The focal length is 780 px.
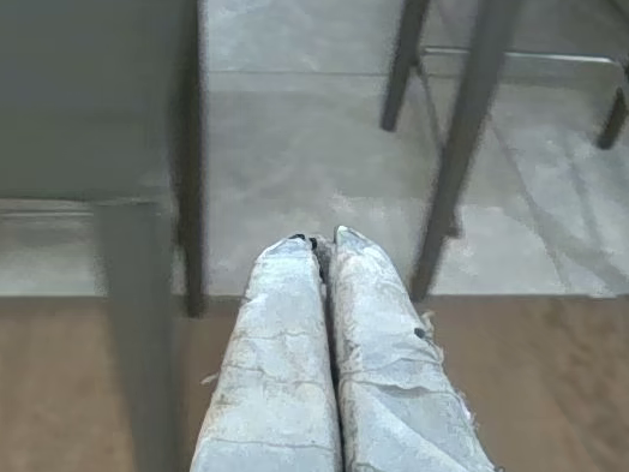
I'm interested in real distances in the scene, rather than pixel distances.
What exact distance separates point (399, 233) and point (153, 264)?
83.0 centimetres

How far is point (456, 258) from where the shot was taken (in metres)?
1.189

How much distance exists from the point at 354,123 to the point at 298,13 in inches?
16.94

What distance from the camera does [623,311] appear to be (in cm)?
113.7

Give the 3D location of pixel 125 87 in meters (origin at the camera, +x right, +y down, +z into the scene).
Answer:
(-0.084, -0.066, 0.345)

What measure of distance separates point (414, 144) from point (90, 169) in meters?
1.076

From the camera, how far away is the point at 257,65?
155.8 centimetres

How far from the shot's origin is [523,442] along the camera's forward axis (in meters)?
0.949

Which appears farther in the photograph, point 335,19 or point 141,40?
point 335,19

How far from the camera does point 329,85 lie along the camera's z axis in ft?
5.008

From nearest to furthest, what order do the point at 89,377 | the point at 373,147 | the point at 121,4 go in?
the point at 121,4, the point at 89,377, the point at 373,147

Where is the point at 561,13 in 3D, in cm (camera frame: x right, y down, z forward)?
(54.1, -48.8, 182.2)

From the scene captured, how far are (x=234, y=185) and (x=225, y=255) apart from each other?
165 millimetres

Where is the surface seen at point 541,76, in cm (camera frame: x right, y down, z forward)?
(44.7, -31.4, 162.4)

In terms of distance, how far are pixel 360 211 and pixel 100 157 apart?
0.896 meters

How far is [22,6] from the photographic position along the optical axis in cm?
31.5

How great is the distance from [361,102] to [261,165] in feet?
0.928

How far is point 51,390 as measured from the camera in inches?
36.27

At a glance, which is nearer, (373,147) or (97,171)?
(97,171)

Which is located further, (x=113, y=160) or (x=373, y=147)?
(x=373, y=147)

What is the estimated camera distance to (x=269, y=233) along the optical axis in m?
1.192

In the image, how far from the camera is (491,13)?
838 mm

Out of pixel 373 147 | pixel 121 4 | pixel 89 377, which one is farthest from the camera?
pixel 373 147
